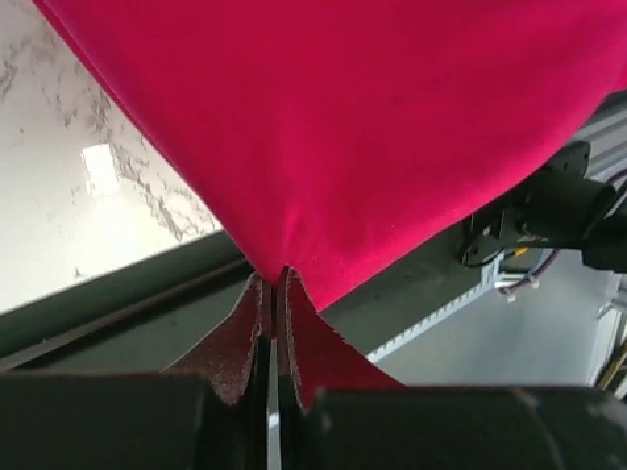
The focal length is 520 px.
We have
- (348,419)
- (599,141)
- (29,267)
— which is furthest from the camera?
(599,141)

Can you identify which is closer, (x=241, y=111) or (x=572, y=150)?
(x=241, y=111)

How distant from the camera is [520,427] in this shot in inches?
1.28

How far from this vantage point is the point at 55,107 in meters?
0.21

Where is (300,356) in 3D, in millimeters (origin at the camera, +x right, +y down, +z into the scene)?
(-2, 20, 86)

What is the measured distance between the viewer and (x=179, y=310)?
0.942ft

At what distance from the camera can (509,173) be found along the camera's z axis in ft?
0.68

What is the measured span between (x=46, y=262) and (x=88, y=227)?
2.5 cm

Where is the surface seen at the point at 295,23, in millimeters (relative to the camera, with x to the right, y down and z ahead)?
(-7, -85, 203)

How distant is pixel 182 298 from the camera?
288mm

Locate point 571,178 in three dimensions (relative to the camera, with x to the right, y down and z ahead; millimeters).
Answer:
(223, -50, 460)

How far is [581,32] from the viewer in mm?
227

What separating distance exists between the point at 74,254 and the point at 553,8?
244 millimetres

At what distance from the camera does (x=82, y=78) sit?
21.3 cm

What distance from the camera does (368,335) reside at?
1.336 ft

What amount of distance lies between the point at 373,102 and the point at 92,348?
0.609ft

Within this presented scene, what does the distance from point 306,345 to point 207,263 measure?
8.28 inches

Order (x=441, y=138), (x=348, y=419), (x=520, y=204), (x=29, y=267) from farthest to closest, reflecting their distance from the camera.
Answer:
(x=520, y=204)
(x=29, y=267)
(x=441, y=138)
(x=348, y=419)

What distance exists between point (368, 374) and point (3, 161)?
0.19 m

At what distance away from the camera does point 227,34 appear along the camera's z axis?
19.3cm

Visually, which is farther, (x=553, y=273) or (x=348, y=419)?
(x=553, y=273)

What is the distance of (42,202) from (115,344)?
0.09 meters
